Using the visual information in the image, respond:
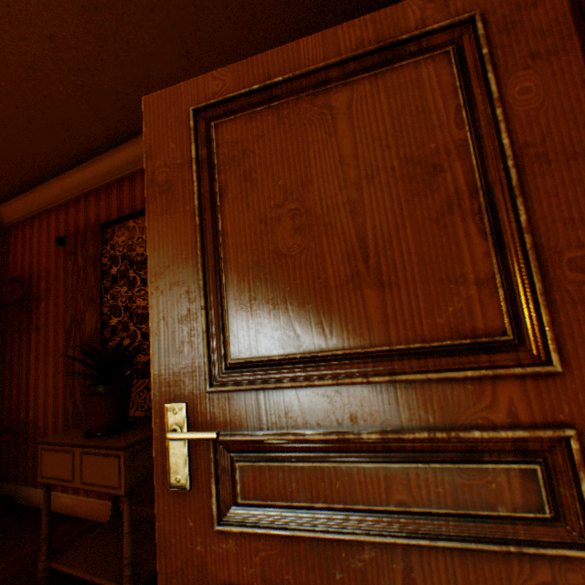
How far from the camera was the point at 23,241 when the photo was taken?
335cm

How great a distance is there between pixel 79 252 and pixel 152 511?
2279 mm

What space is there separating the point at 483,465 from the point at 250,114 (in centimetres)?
112

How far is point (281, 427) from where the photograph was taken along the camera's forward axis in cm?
78

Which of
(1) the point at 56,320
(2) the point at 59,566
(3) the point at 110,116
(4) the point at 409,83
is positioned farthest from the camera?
(1) the point at 56,320

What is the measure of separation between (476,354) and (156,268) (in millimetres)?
940

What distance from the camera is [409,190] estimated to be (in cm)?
76

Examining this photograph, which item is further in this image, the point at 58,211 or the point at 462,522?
the point at 58,211

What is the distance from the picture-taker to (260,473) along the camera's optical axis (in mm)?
777

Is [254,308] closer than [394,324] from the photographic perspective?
No

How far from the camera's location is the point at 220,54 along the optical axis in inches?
74.9

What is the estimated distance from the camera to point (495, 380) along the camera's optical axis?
0.67m

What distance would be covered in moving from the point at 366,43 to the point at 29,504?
4396mm

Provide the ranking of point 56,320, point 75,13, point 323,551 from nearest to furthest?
1. point 323,551
2. point 75,13
3. point 56,320

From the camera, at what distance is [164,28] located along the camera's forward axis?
1.71m

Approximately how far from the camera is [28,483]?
2.89 m

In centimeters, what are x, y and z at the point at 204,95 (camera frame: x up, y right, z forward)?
(66, -30, 98)

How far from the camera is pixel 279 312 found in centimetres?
81

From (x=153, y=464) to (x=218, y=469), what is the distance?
1.20 metres

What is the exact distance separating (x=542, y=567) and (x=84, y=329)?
3094mm

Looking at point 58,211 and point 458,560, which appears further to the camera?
point 58,211

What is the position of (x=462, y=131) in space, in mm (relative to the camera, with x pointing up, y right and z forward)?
(408, 429, 739)

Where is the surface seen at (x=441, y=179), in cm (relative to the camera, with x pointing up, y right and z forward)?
(29, 38, 74)
